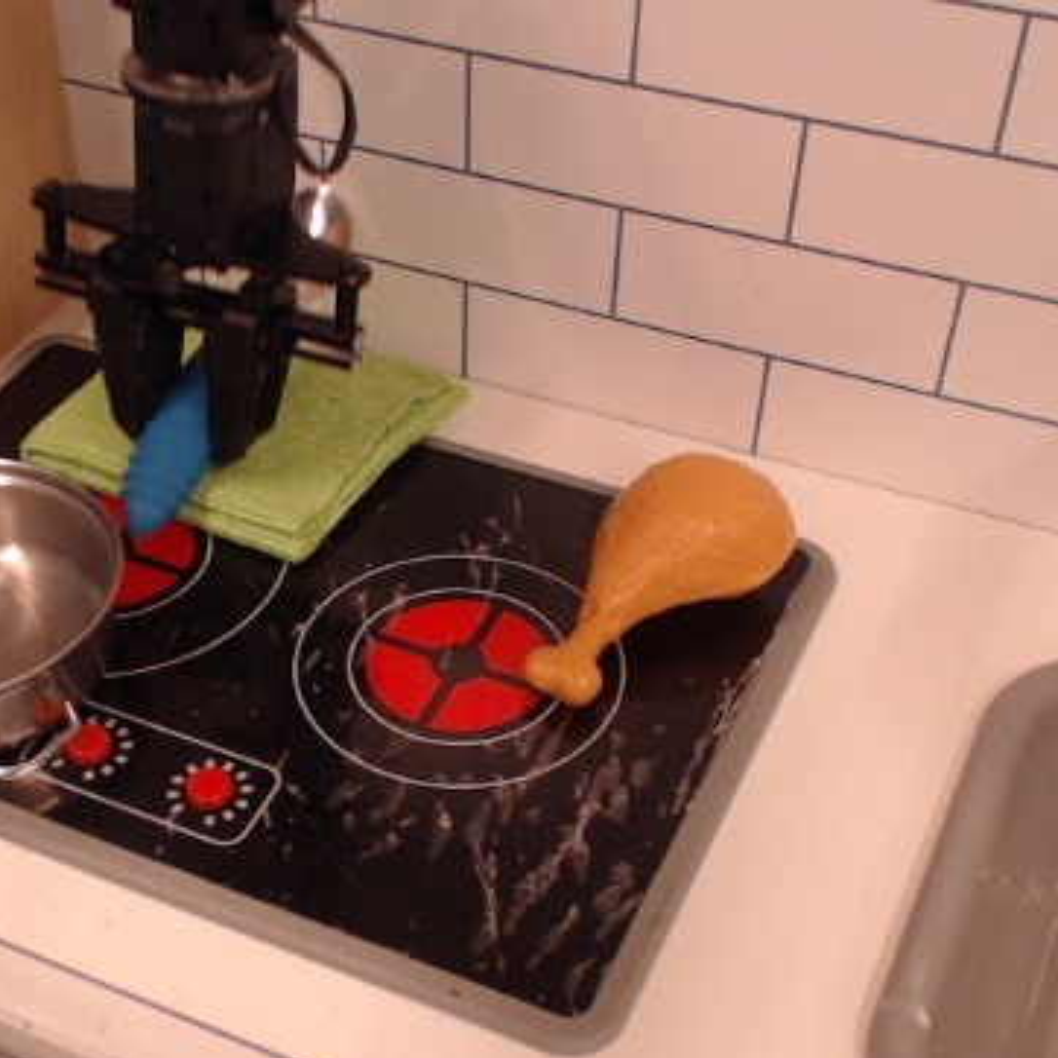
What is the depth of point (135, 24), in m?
0.455
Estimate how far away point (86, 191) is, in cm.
51.0
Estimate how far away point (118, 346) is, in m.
0.514
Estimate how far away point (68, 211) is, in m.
0.502
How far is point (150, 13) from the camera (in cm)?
45.1
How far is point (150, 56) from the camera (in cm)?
45.8
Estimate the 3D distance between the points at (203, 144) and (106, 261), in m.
0.055
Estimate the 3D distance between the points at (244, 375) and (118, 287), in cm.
4.3
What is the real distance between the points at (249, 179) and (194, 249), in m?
0.025
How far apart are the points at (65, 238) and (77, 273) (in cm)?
1.1
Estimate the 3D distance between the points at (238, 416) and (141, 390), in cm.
3.5
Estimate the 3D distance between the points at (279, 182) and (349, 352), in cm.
5.5
